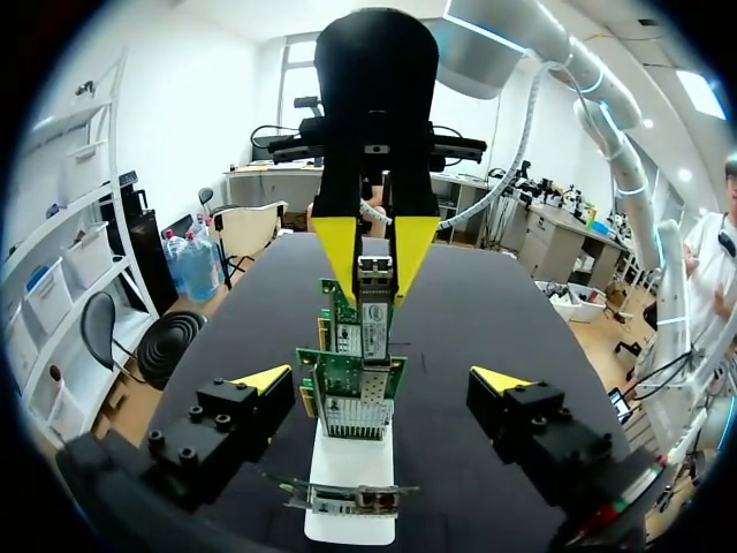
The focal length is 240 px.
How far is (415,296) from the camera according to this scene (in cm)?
44.6

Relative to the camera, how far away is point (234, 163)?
227.9cm

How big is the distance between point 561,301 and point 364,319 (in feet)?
6.53

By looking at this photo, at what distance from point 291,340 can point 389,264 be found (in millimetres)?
259

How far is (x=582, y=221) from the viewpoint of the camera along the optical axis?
1.99m

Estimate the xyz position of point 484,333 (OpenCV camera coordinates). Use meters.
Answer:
(0.176, 0.087, 0.375)

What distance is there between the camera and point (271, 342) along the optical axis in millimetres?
316

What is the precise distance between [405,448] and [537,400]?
0.672ft

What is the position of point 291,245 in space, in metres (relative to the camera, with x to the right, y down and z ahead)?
(-0.220, -0.089, 0.575)

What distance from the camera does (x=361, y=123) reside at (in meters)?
0.12

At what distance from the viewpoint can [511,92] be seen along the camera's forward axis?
1.99 meters

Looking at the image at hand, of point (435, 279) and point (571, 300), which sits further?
point (571, 300)

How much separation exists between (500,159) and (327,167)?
3.18 m

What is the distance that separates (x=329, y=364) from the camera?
14.0 centimetres

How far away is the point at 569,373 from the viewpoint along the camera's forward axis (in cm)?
29.4

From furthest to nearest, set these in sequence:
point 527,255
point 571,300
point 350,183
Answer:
1. point 527,255
2. point 571,300
3. point 350,183

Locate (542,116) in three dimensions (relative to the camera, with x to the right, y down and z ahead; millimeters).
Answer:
(2033, -2052, 1966)

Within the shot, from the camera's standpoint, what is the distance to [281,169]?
6.993 ft

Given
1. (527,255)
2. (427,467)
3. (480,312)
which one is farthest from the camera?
(527,255)

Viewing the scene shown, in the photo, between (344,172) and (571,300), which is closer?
(344,172)

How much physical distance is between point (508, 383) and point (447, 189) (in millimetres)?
2850

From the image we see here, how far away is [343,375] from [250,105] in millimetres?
3472
